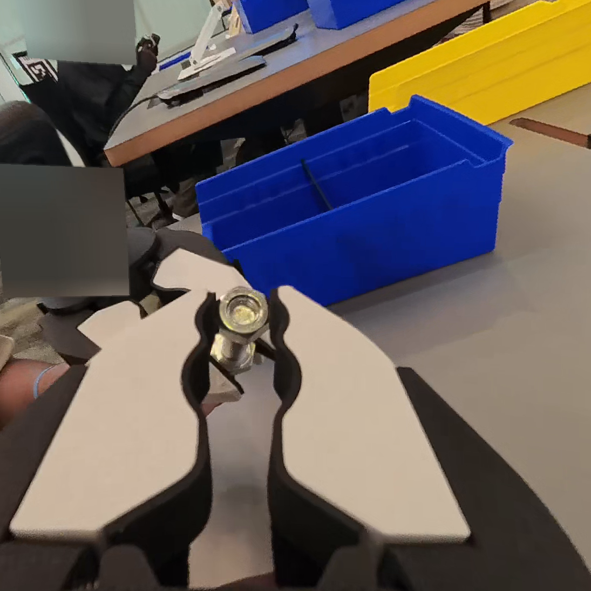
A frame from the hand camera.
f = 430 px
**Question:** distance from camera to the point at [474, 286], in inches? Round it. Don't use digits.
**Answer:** sixteen inches

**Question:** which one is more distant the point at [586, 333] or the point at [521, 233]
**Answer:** the point at [521, 233]

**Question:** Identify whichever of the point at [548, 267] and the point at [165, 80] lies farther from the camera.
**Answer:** the point at [165, 80]

